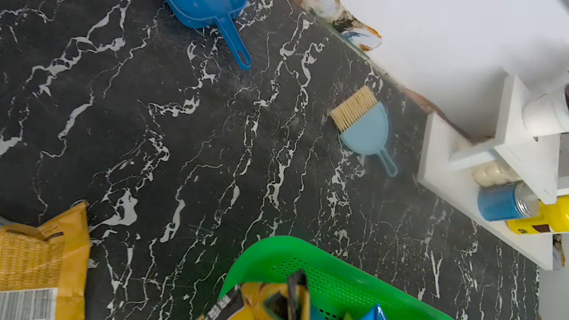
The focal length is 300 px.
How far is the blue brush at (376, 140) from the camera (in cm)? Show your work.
Physical size ~ 15.3 cm
Edges: (345, 100), (397, 168)
Apparent size = sqrt((397 - 345)**2 + (168 - 100)**2) = 86 px
Distance from the camera = focal length * physical size / apparent size = 300 * 15.3 / 86 = 53.4 cm
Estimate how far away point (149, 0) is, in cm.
39.6
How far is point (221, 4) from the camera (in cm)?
42.8
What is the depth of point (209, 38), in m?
0.426
